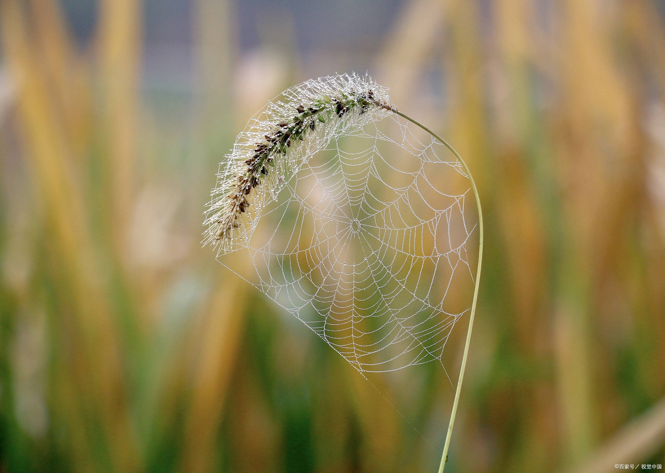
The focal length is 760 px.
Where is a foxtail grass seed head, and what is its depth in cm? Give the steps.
Position in the image: (284, 148)
Opposite edges: (203, 240), (366, 75)
Span in the image = √((366 − 203)² + (240 − 75)²) = 232 px
Actual span ≈ 6.9 cm
Distance = focal length × actual span / span in the image = 760 × 6.9 / 232 = 22.6 cm
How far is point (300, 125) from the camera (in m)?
0.22
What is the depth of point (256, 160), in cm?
22.4
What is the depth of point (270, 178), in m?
0.23
